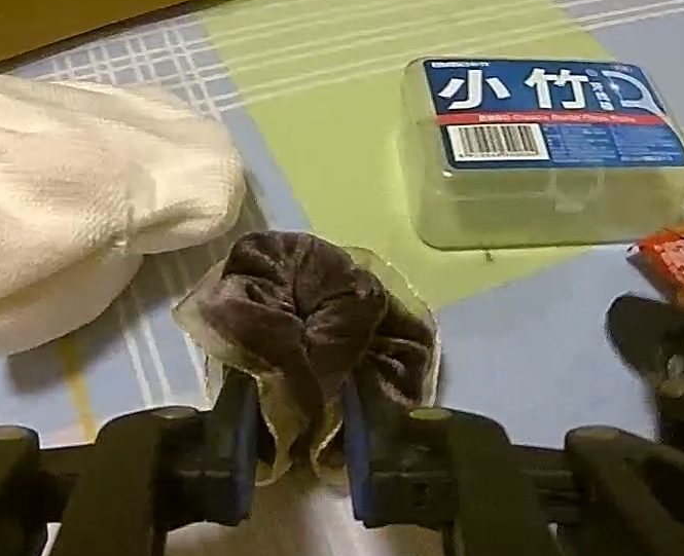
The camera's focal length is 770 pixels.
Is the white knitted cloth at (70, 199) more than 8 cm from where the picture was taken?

yes

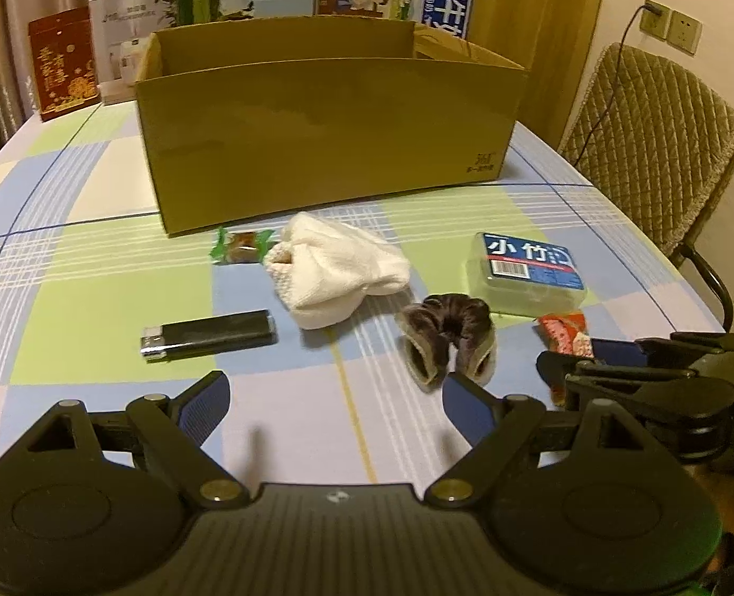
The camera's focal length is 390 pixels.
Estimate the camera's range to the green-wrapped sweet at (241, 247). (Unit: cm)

I'd estimate 26.9 cm.

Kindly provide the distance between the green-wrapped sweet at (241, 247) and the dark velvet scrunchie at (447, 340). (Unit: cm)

approx 15.6 cm

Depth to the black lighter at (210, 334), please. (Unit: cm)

I'd estimate 21.8 cm.

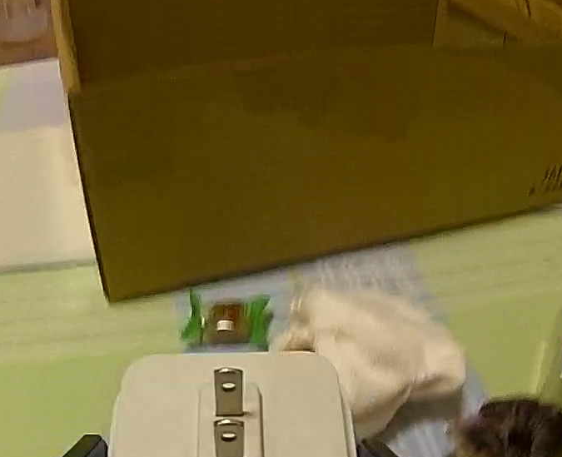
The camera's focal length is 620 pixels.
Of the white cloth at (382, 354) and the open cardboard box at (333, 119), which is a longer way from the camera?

The open cardboard box is the more distant one.

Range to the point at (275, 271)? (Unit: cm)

I'd say 36.4 cm.

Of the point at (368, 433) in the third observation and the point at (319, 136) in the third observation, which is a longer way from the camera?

It's the point at (319, 136) in the third observation.

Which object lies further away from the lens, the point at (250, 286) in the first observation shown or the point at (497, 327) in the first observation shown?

The point at (497, 327) in the first observation shown, it's more distant.

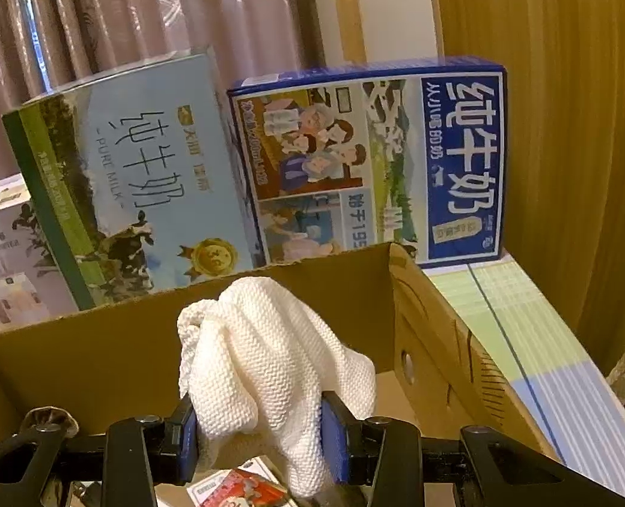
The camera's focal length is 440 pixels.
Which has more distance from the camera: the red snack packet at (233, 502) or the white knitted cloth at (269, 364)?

That's the red snack packet.

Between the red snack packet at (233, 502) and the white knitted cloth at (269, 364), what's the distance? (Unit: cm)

My estimate is 16.5 cm.

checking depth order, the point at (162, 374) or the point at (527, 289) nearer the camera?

The point at (162, 374) is closer to the camera.

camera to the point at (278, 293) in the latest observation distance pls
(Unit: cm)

The camera is 14.4 cm from the point at (278, 293) in the latest observation.

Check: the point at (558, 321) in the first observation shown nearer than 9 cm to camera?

no

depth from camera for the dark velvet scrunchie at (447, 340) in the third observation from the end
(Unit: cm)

Looks like 21.5 cm.

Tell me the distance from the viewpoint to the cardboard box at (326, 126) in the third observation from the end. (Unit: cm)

Approximately 27.2 cm.

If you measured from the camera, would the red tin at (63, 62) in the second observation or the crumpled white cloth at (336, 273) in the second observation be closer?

The crumpled white cloth is closer to the camera.

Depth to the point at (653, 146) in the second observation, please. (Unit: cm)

65.1 cm from the camera.

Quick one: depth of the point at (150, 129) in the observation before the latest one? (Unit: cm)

I'd say 27.8 cm.

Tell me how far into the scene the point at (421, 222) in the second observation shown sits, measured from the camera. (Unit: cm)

33.6 cm.

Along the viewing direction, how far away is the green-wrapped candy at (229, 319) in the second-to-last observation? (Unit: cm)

The camera is 31.4 cm from the green-wrapped candy at (229, 319) in the second-to-last observation.

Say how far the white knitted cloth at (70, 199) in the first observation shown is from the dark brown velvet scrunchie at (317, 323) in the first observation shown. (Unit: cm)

Straight line: 6.7 cm.

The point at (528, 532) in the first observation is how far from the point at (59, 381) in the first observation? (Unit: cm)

Approximately 14.4 cm.

